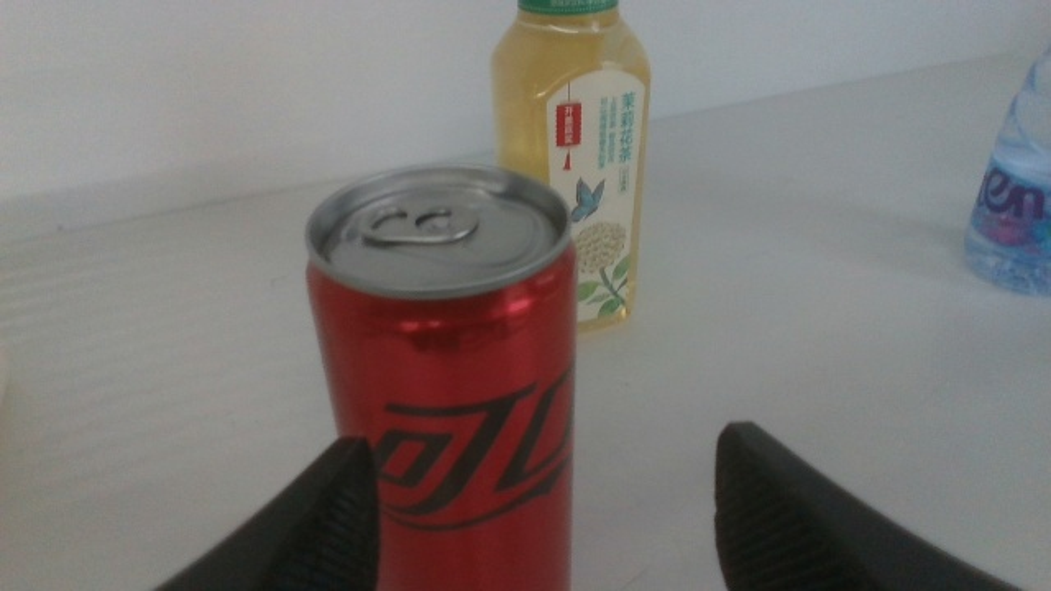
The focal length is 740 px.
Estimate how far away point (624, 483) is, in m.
0.28
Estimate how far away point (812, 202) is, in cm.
48.8
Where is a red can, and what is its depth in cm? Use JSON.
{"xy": [444, 279], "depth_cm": 13.8}
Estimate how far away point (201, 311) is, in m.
0.39
